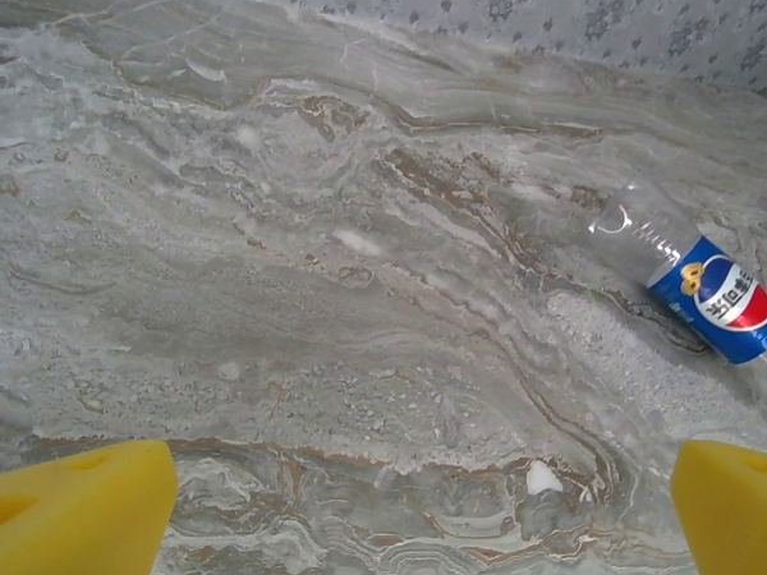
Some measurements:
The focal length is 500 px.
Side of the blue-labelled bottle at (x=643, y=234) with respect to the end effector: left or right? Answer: Right.
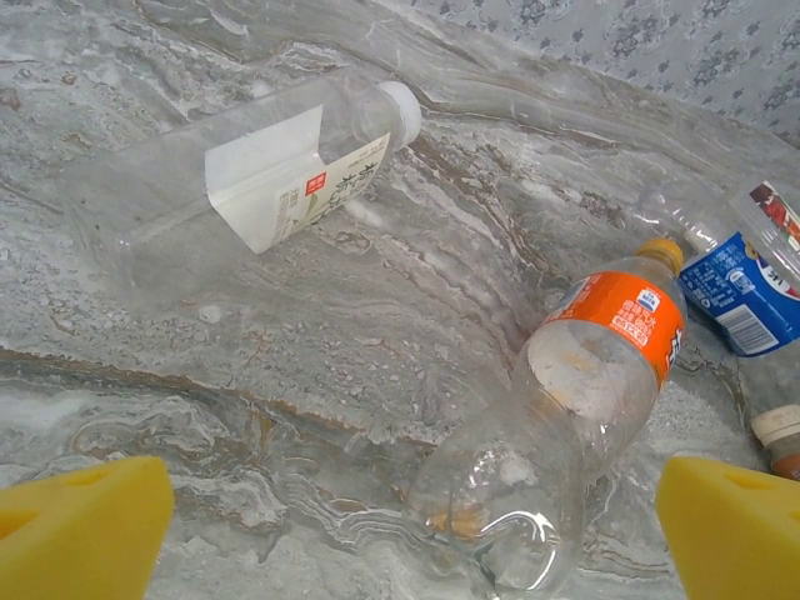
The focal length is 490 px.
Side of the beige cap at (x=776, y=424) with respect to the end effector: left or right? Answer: Right.
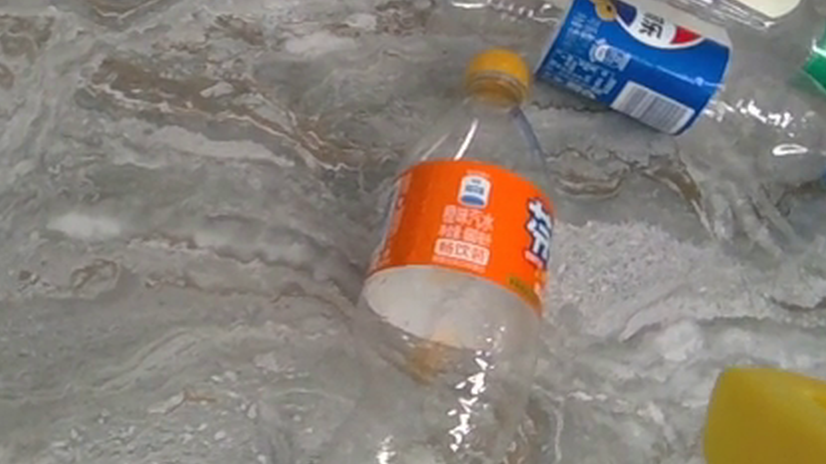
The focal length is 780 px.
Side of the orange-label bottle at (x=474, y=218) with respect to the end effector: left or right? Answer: Right.
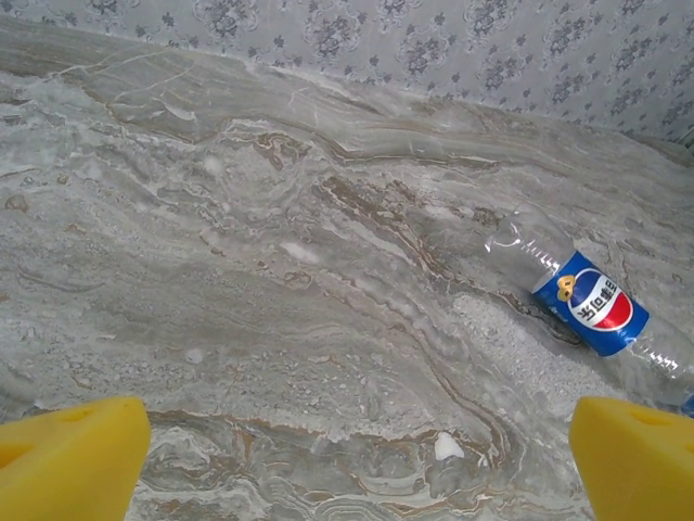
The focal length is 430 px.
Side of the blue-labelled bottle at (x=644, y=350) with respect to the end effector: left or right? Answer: Right.
